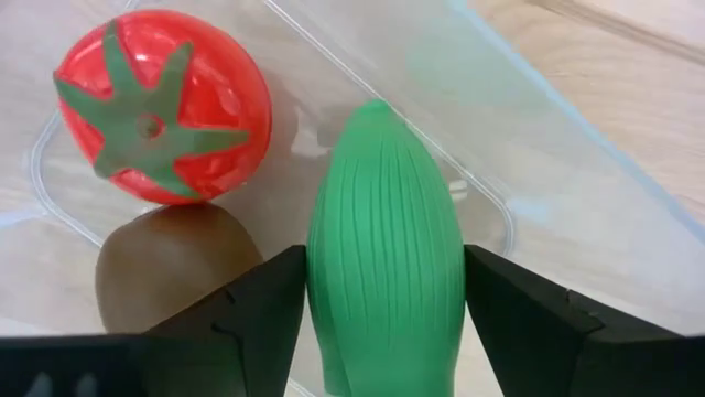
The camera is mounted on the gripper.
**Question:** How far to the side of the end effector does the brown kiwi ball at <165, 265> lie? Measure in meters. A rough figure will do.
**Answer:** left 0.06

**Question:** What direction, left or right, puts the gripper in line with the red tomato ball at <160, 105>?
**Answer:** left

